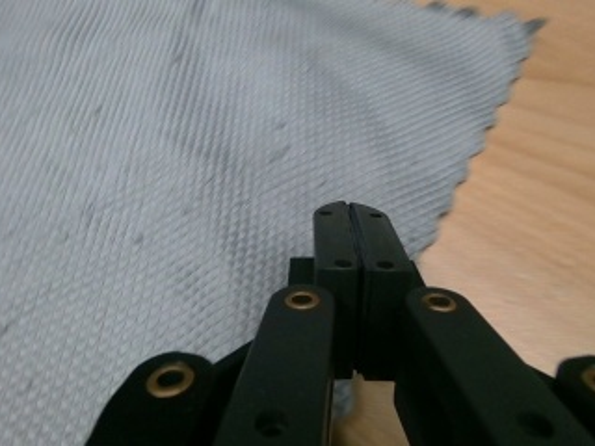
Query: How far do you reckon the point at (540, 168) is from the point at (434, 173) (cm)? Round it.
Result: 4 centimetres
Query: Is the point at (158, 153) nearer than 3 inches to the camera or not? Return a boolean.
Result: False
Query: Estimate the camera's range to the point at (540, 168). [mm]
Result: 126 millimetres
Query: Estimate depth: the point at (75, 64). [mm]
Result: 176 millimetres
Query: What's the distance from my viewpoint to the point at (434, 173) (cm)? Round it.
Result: 13 centimetres
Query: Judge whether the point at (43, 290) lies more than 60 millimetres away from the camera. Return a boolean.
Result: True
